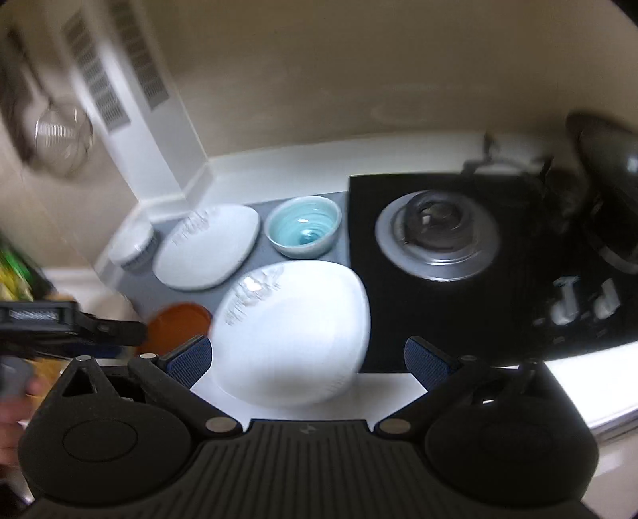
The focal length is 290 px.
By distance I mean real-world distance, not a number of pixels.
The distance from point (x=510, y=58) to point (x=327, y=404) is 697 millimeters.
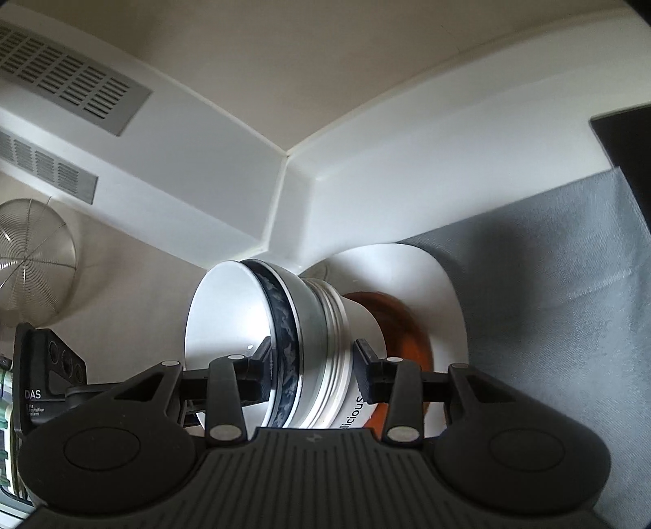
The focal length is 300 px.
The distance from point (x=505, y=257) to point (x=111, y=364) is 444 millimeters.
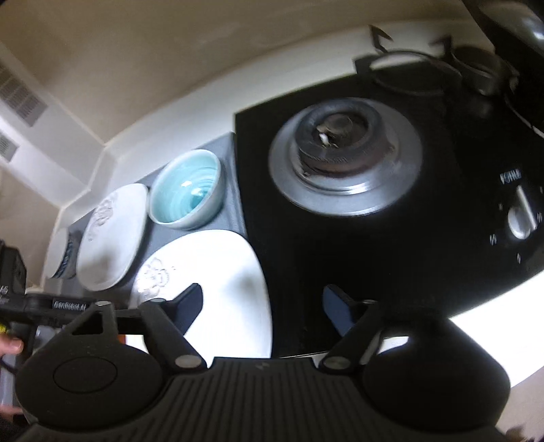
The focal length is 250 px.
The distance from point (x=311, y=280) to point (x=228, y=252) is 93 millimeters.
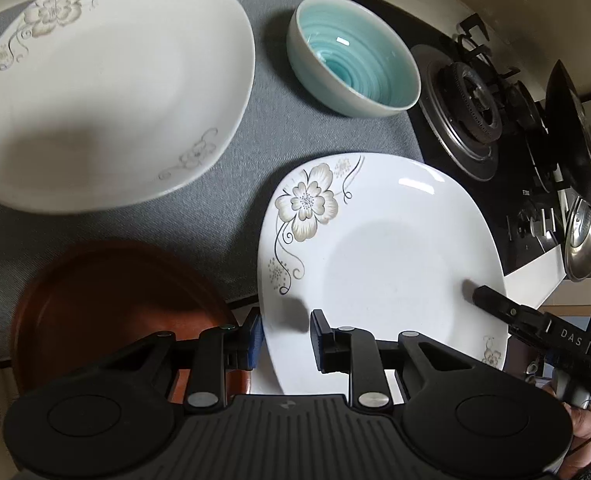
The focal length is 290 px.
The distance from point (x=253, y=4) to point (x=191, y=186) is 181 millimeters.
